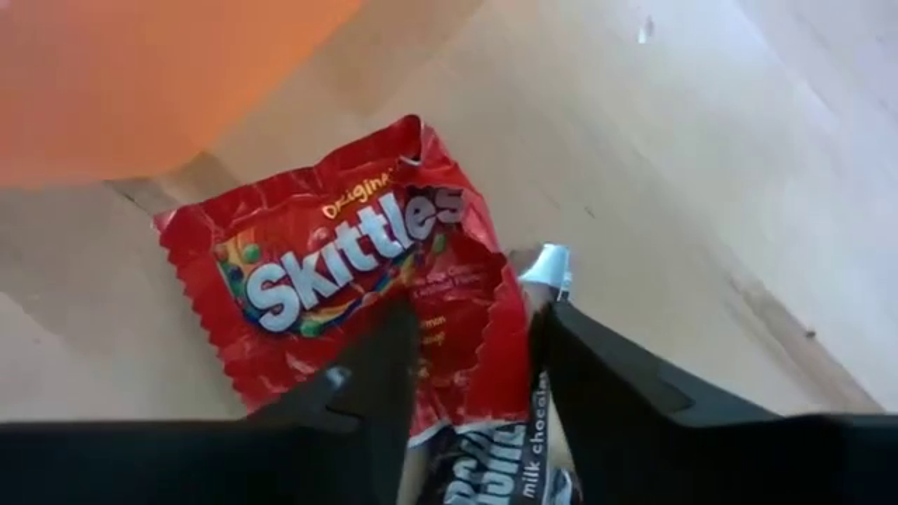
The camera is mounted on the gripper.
How far the fingers are from the dark chocolate bar located at (491,452)?
A. 11.0 centimetres
B. 5.6 centimetres
C. 21.8 centimetres
D. 2.8 centimetres
Answer: D
